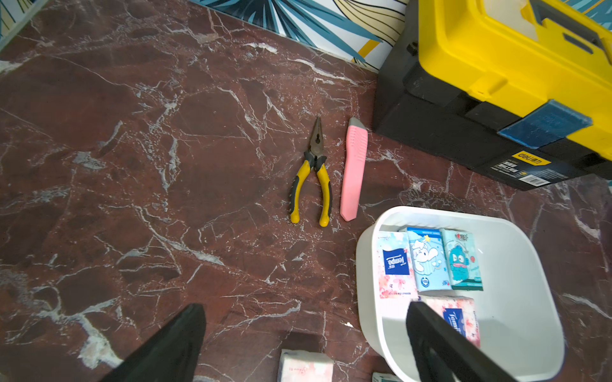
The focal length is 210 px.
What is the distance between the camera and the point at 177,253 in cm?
23.5

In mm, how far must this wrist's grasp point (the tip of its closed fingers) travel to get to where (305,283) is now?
173

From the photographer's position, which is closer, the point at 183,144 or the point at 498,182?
the point at 183,144

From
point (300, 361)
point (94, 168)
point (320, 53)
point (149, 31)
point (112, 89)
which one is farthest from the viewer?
point (320, 53)

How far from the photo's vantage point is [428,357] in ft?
0.268

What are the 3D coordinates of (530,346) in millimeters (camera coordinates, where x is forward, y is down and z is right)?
(255, 175, 269)

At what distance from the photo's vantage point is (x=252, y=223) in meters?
0.266

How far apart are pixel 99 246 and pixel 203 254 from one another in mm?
100

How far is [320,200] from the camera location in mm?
300

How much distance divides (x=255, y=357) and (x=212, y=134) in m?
0.254

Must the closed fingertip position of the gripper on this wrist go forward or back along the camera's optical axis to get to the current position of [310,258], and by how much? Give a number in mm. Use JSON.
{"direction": "forward", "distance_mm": 175}

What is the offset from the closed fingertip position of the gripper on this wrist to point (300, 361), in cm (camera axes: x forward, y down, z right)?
(11.2, 10.5, -0.5)

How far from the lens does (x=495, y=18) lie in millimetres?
215

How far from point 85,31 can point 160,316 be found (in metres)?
0.365

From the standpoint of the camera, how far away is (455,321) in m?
0.258

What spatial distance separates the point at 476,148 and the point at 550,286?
10.16 inches

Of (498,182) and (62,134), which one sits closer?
(62,134)

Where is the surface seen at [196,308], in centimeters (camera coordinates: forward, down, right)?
(8.9, 4.6, -4.5)

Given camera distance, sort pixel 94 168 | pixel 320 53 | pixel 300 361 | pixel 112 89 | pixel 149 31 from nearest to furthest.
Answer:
pixel 300 361 < pixel 94 168 < pixel 112 89 < pixel 149 31 < pixel 320 53

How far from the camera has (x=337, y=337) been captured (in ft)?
0.818

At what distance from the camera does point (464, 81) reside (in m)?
0.234

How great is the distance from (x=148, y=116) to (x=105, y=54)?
106 mm

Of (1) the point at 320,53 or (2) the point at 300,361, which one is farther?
(1) the point at 320,53

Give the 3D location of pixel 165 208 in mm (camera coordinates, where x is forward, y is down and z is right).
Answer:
(246, 19, -161)

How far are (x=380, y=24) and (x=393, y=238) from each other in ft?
1.132

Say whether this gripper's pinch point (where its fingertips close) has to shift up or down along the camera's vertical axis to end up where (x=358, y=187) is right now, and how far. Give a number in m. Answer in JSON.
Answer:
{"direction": "up", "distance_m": 0.055}

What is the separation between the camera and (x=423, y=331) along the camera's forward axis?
0.083m
